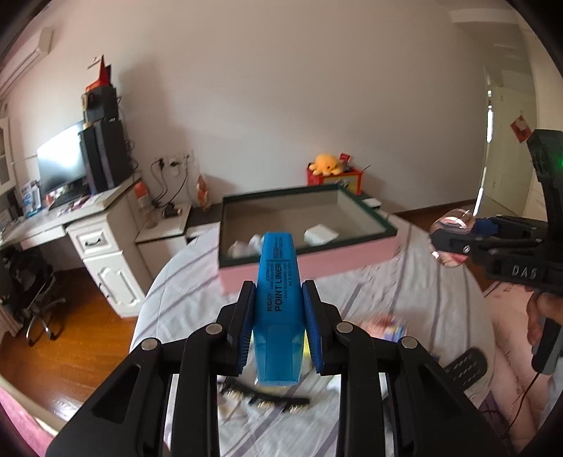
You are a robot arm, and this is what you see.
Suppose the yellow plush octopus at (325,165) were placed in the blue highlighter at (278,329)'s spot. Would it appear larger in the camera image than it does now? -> yes
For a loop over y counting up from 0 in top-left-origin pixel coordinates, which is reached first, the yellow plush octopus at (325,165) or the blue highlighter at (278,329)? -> the yellow plush octopus
